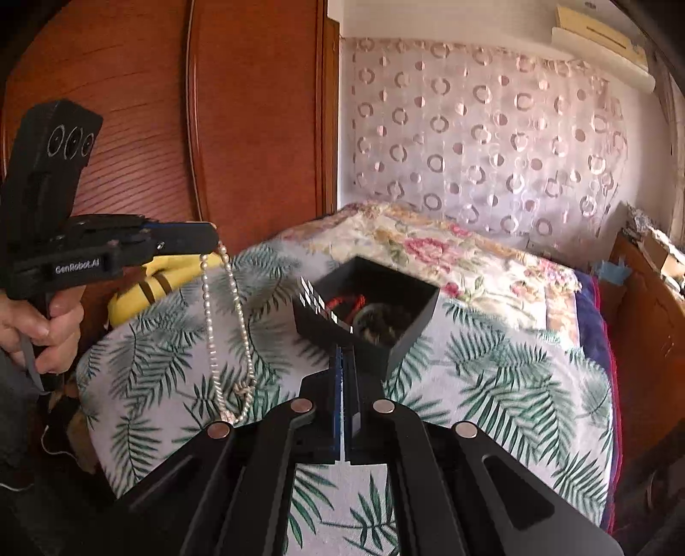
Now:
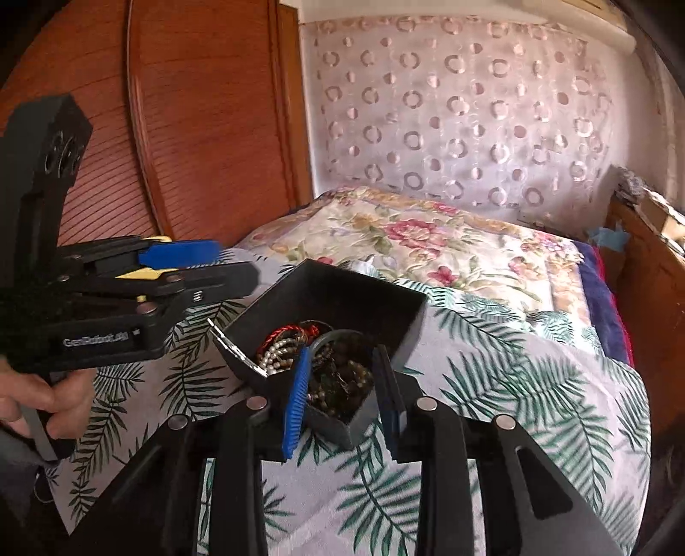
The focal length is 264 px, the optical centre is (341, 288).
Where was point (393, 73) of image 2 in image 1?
[424, 97]
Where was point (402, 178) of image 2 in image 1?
[422, 198]
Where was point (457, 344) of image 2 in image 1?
[458, 325]
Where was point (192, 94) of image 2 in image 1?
[243, 96]
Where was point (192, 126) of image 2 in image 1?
[239, 127]
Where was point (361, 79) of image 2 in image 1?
[393, 99]
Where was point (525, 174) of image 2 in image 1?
[537, 205]
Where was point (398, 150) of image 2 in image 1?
[421, 171]
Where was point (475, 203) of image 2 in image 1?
[487, 228]
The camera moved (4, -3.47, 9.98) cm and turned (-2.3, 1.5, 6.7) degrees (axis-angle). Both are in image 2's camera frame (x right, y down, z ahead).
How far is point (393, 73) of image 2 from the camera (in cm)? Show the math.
In image 1: (424, 97)
Lens distortion: too large to triangulate
Depth ≈ 138.7 cm
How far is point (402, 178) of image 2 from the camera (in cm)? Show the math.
In image 1: (422, 198)
Lens distortion: too large to triangulate
Depth ≈ 188.1 cm
